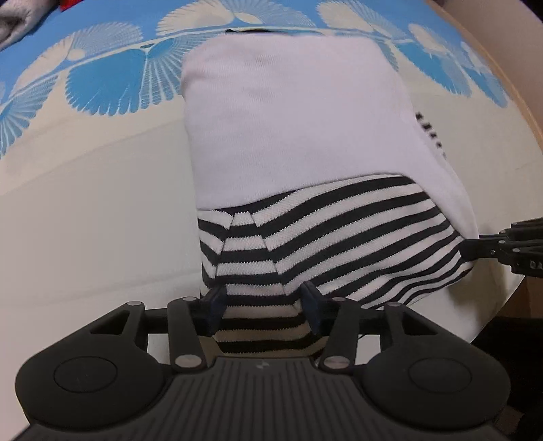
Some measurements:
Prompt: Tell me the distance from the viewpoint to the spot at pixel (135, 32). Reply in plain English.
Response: About 28.0 cm from the camera.

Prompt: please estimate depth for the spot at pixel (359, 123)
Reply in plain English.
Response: Estimated at 17.4 cm.

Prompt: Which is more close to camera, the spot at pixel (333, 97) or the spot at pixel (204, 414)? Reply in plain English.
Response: The spot at pixel (204, 414) is nearer.

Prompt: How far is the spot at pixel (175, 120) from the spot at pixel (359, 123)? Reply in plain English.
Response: That's roughly 18.2 cm.

